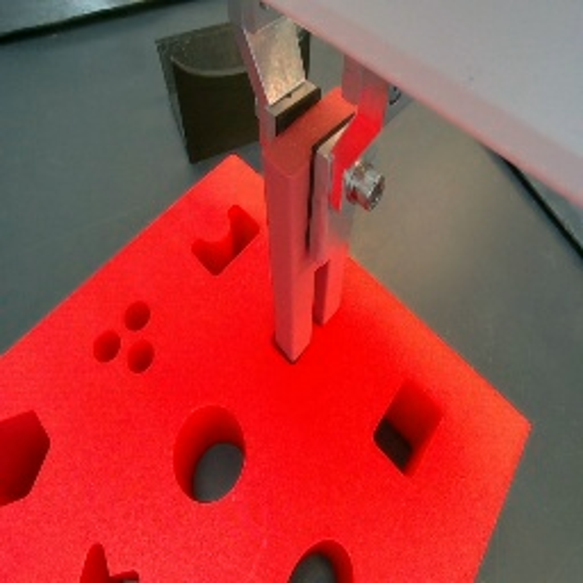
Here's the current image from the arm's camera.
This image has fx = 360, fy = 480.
[request] What's the distance from my viewpoint to the surface at x=331, y=319? Reply in plain English.
[reply] The surface at x=331, y=319 is at a depth of 20.8 centimetres.
[request] Using depth, how far is the surface at x=96, y=171 from the surface at x=331, y=319? Reply in plain English.
[reply] The surface at x=331, y=319 lies at a distance from the surface at x=96, y=171 of about 24.9 centimetres.
[request] Does the camera see the surface at x=456, y=527 from a shorter distance than the surface at x=272, y=237? Yes or no?
[reply] no
[request] Of the surface at x=160, y=121 and the surface at x=169, y=370, which is a longer way from the camera? Reply in plain English.
[reply] Comparing the surface at x=169, y=370 and the surface at x=160, y=121, the more distant object is the surface at x=160, y=121.
